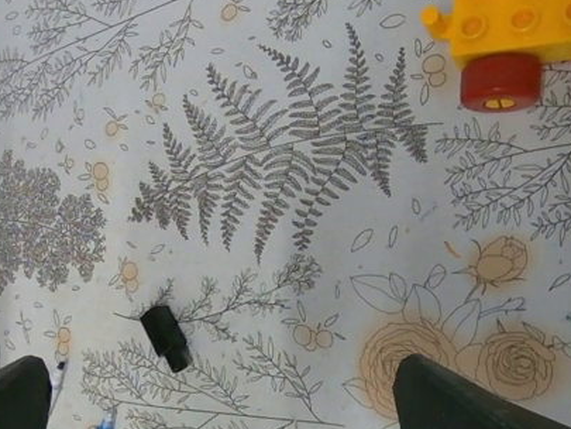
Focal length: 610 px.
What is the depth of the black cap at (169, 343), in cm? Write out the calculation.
Real span: about 3.5 cm
Edge pixels: (151, 306), (183, 370)
Span in pixels = sqrt((183 - 151)^2 + (370 - 306)^2) = 72 px
Depth = focal length * real span / span in pixels = 610 * 3.5 / 72 = 29.7 cm
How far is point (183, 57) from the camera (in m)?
0.310
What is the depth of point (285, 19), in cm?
28.0
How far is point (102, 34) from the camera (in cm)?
33.9
